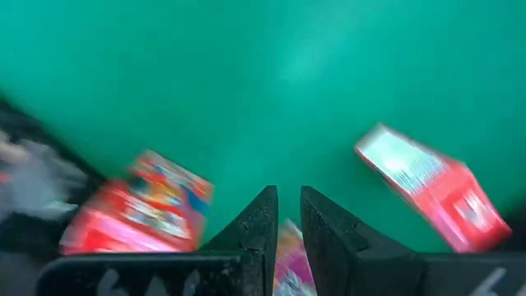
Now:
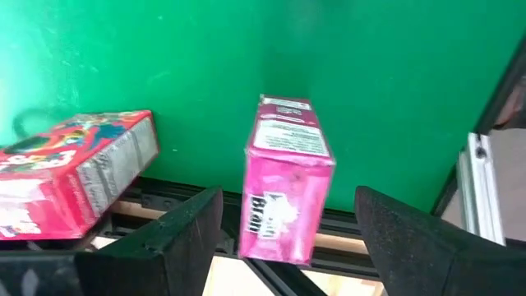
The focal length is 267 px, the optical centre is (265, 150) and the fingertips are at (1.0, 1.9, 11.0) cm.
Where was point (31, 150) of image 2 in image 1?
[146, 197]
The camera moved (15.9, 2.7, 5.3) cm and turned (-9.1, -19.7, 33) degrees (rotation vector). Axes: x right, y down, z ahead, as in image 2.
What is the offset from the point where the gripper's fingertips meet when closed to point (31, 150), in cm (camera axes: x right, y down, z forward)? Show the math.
Match in image 1: (146, 197)
Lens distortion: small
Without the rotation = (146, 197) rotated by (9.1, 19.7, -33) degrees = (270, 181)
Disparity in x = 270 − 31 = 239 px
Pixels from centre = 270 − 265 = 5 px
Depth = (focal length × move right − pixels from centre × move ahead) / disparity = (267 × 15.9 − 5 × 5.3) / 239 = (4245.3 − 26.5) / 239 = 4218.8 / 239 = 17.7 cm
Right of the camera ≈ -15.7 cm
Down from the camera ≈ 0.0 cm
Offset = (right, down, depth) − fingertips = (-15.7, 0.0, 17.7) − (1.0, 1.9, 11.0) = (-16.7, -1.9, 6.7) cm
Is that point where the fingertips would close? no
